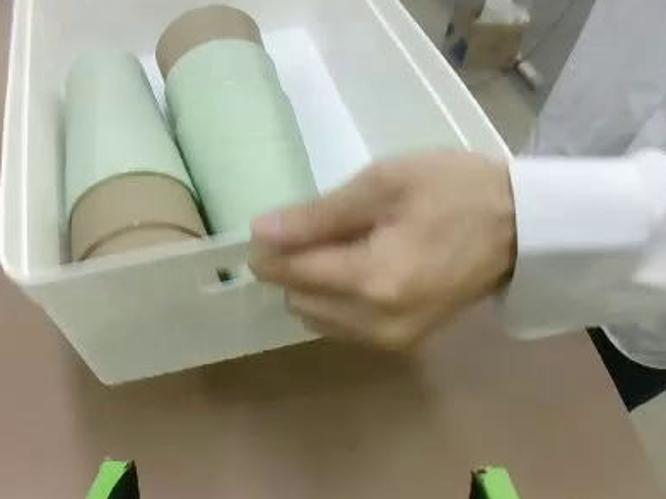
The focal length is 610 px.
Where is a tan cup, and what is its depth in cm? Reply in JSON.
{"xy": [128, 204], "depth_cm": 32.2}
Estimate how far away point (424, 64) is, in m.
0.336
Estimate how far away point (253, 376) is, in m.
0.493
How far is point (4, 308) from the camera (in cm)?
52.1
